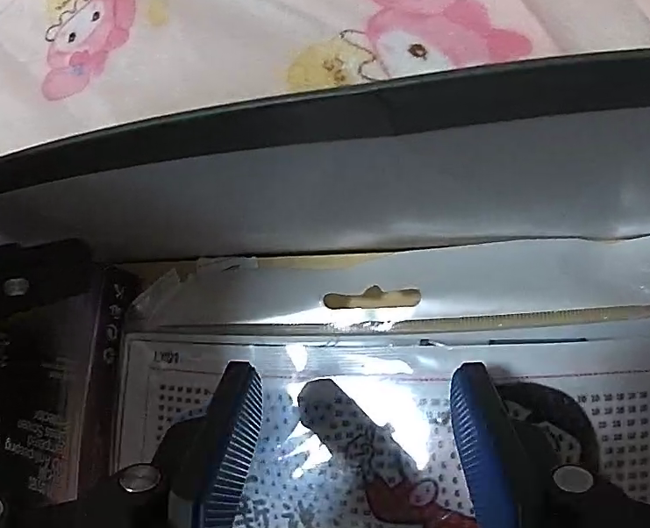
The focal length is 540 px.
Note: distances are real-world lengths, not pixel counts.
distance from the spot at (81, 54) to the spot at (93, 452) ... 20.2 cm
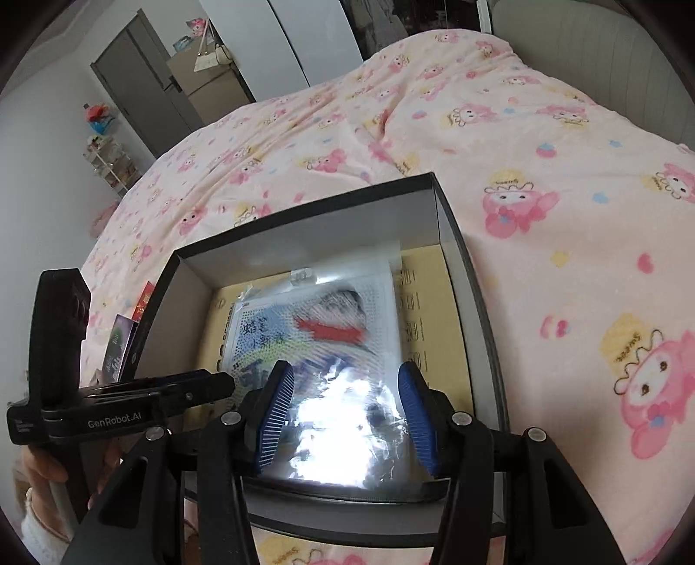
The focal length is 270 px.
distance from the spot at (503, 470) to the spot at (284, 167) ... 54.0 cm
